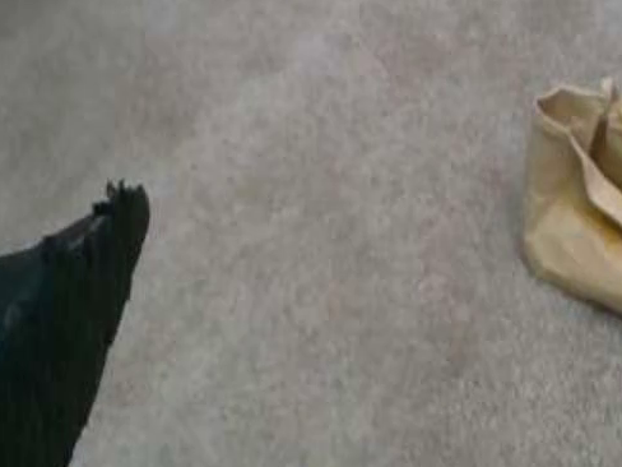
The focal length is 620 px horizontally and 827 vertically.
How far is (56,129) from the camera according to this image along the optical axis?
44.8 cm

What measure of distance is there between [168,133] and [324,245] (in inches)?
5.34

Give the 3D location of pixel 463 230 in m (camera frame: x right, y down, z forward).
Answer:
(0.096, -0.001, 0.383)

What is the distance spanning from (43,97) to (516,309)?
35.1cm

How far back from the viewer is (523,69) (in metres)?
0.467

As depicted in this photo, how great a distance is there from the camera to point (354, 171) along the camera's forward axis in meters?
0.415

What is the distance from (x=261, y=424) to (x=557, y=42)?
0.334 m

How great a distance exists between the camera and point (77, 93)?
1.536 feet

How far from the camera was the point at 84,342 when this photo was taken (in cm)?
10.4

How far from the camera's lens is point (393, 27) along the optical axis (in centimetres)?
50.1

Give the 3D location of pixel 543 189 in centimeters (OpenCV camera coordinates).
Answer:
(13.4, -1.9, 34.8)

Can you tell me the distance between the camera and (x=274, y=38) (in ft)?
1.638

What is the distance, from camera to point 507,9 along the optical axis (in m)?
0.512

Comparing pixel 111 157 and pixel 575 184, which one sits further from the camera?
pixel 111 157

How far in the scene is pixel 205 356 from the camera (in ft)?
1.129

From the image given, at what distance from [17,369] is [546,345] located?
304 mm

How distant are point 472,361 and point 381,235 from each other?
0.276 ft

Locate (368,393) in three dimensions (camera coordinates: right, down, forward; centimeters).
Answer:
(3.1, 6.3, 32.6)

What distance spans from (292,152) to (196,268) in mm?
94

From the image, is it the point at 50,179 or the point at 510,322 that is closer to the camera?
the point at 510,322
